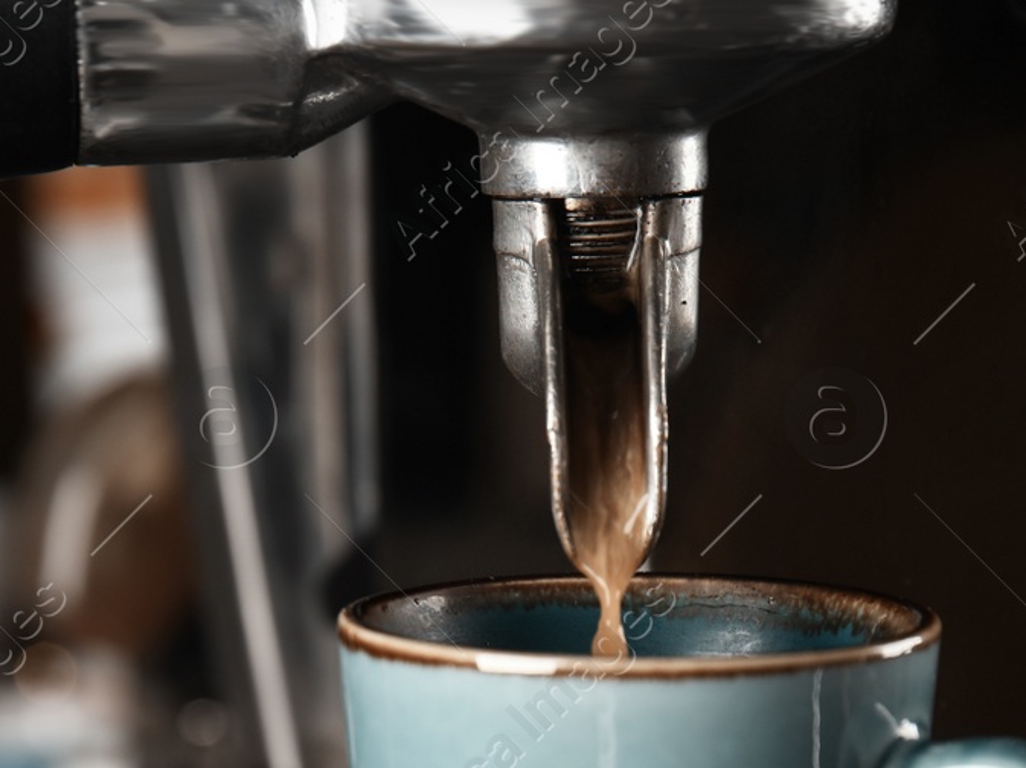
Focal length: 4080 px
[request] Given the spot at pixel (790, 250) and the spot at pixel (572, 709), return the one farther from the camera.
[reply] The spot at pixel (790, 250).
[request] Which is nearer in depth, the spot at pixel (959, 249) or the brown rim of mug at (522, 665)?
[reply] The brown rim of mug at (522, 665).
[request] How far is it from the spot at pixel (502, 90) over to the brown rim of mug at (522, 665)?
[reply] 2.8 in.
